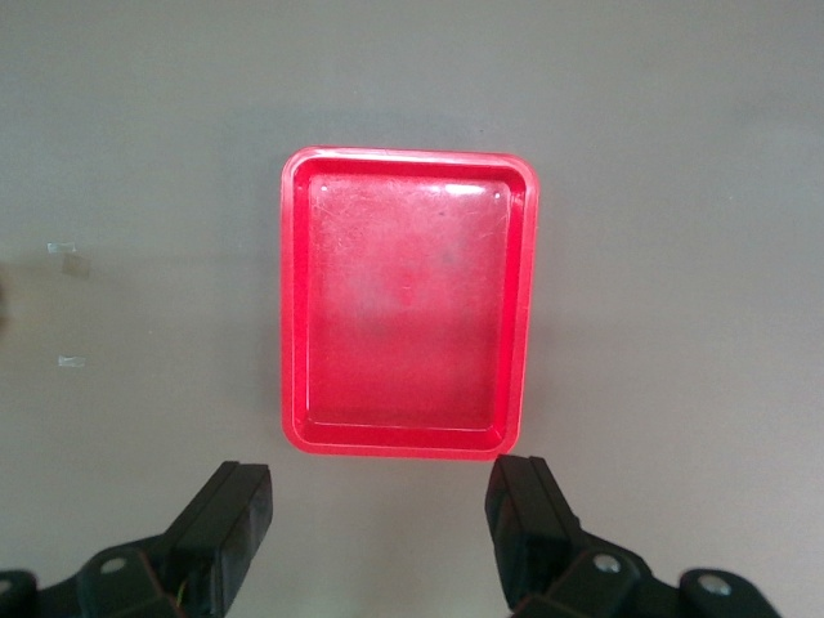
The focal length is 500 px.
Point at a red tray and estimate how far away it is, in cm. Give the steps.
Location: (407, 247)
Endpoints: (399, 456), (411, 151)
Apparent span = √((411 − 399)² + (456 − 151)²) = 305 px
Real span ≈ 33.1 cm
Distance from the camera = focal length × real span / apparent span = 500 × 33.1 / 305 = 54.3 cm
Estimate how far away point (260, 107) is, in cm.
52.6
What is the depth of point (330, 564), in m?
0.615
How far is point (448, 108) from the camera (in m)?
0.525
